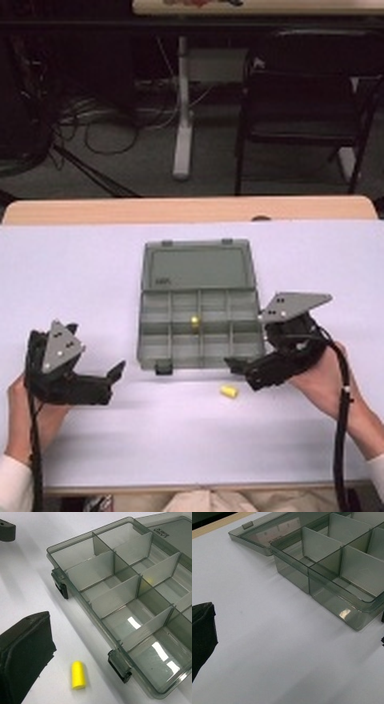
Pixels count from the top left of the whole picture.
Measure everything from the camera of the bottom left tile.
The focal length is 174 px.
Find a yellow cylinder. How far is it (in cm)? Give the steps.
Position in the image: (78, 674)
Edge pixels: (79, 661), (79, 689)
Apparent span = 689 − 661 = 28 px
Actual span ≈ 2.5 cm
Depth = focal length × actual span / apparent span = 174 × 2.5 / 28 = 15.5 cm
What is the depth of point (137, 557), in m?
0.24
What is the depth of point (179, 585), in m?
0.23
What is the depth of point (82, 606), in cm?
20.6
